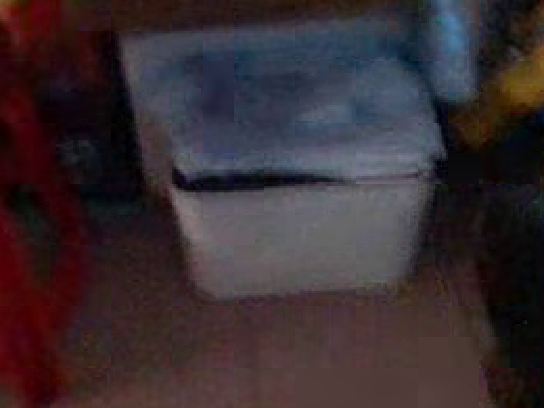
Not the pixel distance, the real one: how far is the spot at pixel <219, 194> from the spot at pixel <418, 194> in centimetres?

23.9 cm.

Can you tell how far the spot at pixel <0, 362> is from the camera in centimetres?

95.3 cm.

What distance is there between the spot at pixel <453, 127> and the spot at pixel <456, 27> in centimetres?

15.1 cm.

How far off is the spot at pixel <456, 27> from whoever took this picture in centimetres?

98.0 cm.

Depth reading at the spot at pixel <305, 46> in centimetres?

104.0 cm.

